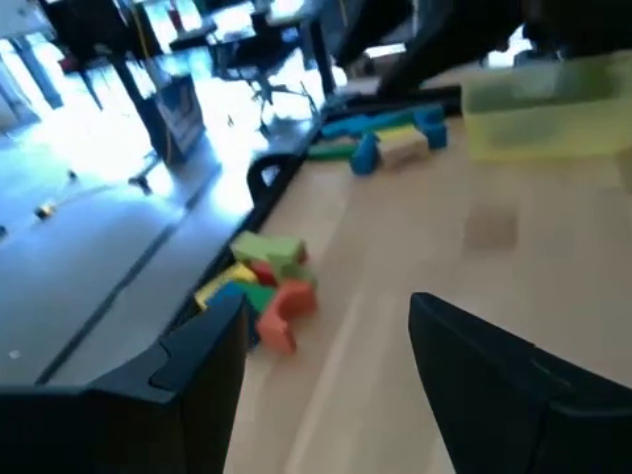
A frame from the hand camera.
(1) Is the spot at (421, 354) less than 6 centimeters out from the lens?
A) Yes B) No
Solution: B) No
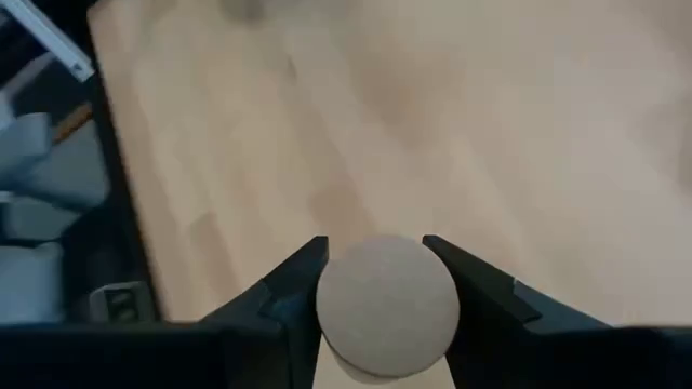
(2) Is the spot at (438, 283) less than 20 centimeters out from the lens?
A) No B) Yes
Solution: B) Yes
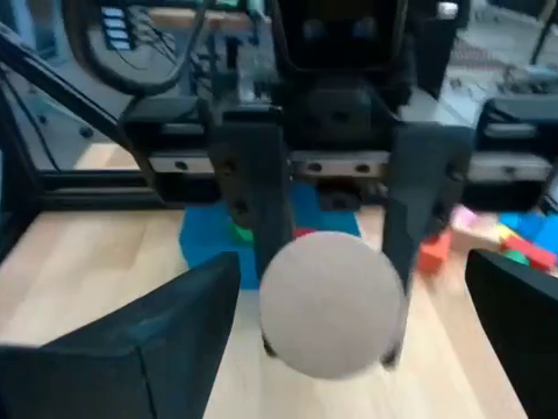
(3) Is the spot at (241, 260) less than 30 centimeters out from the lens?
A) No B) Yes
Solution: A) No
